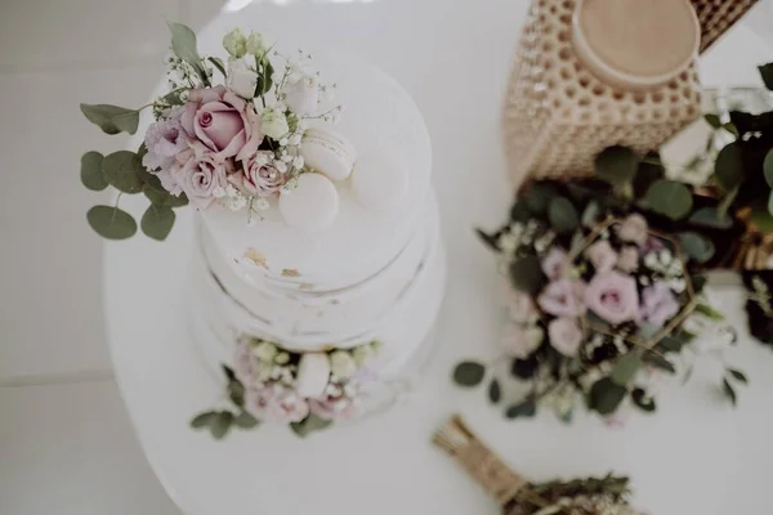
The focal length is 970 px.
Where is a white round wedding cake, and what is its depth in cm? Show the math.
Pixel: (329, 265)
Endpoints: (272, 420), (393, 80)
Apparent size = sqrt((393 - 272)^2 + (420 - 80)^2) = 361 px
Real size ≈ 27.5 cm
Distance = focal length * real size / apparent size = 970 * 27.5 / 361 = 73.9 cm
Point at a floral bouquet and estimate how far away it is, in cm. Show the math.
Pixel: (601, 290)
Endpoints: (534, 413), (649, 166)
Apparent size = sqrt((649 - 534)^2 + (413 - 166)^2) = 272 px
Real size ≈ 25.2 cm
Distance = focal length * real size / apparent size = 970 * 25.2 / 272 = 89.9 cm
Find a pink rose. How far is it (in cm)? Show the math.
Pixel: (222, 122)
Endpoints: (188, 98), (257, 147)
Apparent size = sqrt((257 - 188)^2 + (147 - 98)^2) = 85 px
Real size ≈ 5.3 cm
Distance = focal length * real size / apparent size = 970 * 5.3 / 85 = 60.5 cm
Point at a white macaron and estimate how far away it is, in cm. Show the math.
Pixel: (379, 180)
Endpoints: (374, 151), (384, 209)
Apparent size = sqrt((384 - 374)^2 + (209 - 151)^2) = 59 px
Real size ≈ 4.0 cm
Distance = focal length * real size / apparent size = 970 * 4.0 / 59 = 65.8 cm
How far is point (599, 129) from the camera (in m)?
0.843
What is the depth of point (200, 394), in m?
0.955
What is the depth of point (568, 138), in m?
0.860
